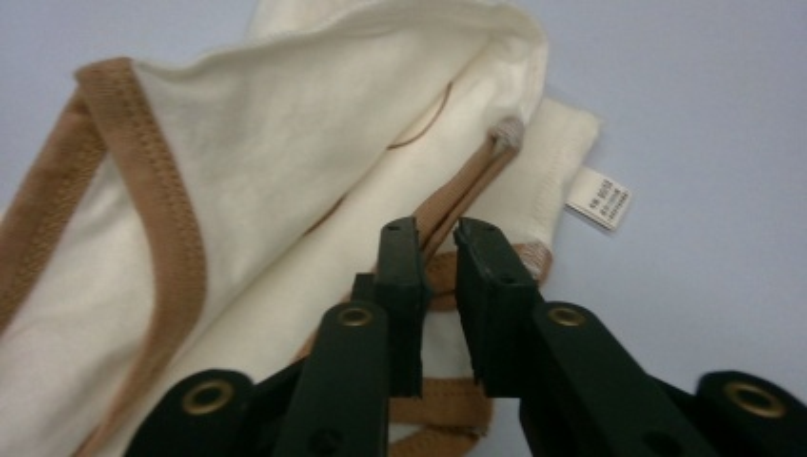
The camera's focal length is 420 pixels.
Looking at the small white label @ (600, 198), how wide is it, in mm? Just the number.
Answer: 19
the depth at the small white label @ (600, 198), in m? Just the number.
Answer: 0.147
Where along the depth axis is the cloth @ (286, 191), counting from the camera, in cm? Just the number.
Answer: 11.6
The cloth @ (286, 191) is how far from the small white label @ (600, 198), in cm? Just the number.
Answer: 10.8
